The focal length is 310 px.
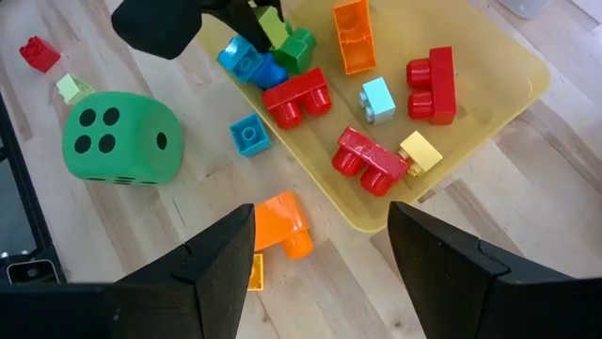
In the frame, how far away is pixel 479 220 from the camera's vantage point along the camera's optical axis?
10.67 inches

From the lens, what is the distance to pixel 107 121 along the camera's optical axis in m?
0.27

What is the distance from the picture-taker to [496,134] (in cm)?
28.3

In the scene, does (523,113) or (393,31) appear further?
(393,31)

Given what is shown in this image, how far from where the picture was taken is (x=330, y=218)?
29.7 centimetres

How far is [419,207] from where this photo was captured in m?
0.28

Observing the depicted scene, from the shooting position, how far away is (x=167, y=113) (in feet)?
1.03

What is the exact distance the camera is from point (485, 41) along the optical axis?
30.1 centimetres

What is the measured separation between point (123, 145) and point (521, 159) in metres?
0.35

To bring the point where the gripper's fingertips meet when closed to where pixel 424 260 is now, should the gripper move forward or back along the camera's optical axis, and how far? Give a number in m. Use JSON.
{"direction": "back", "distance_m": 0.026}

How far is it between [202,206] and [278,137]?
10.9cm

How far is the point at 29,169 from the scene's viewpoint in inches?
14.94

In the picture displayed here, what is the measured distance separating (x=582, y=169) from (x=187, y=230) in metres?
0.37

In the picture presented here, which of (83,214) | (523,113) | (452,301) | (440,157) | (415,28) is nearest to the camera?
(452,301)

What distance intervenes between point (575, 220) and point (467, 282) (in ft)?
0.90

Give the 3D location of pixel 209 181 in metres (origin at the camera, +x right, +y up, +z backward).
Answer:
(-0.097, -0.013, -0.329)

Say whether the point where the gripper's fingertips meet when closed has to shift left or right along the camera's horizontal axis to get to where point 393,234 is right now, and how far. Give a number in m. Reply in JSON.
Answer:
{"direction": "right", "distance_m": 0.021}

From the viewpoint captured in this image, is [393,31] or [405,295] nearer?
[405,295]

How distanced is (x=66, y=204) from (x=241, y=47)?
0.926ft

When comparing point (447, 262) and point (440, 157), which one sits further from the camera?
point (440, 157)

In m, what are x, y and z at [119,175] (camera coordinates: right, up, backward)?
(-0.162, -0.006, -0.276)

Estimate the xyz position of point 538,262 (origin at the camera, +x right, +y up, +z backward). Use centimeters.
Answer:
(20.1, -7.8, -25.6)

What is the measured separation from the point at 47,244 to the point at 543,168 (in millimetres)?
518

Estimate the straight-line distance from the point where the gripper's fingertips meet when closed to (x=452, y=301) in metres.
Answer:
0.05

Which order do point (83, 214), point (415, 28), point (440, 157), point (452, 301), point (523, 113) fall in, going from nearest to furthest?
1. point (452, 301)
2. point (440, 157)
3. point (523, 113)
4. point (415, 28)
5. point (83, 214)

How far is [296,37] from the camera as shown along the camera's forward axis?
0.31 metres

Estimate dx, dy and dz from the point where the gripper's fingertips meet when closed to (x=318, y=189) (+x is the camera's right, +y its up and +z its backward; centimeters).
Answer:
(0.8, -0.2, -19.5)
